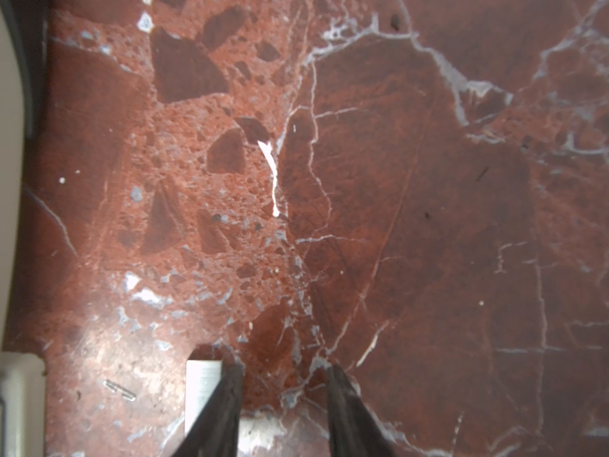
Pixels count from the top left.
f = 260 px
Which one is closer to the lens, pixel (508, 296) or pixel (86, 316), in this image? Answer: pixel (86, 316)
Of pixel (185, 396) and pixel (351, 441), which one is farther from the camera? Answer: pixel (185, 396)
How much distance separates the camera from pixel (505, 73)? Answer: roughly 11.0 cm
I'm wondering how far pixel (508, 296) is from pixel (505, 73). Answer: roughly 8.3 cm
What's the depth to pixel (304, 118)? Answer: roughly 9.9 cm
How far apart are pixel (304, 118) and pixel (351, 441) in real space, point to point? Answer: roughly 9.5 cm
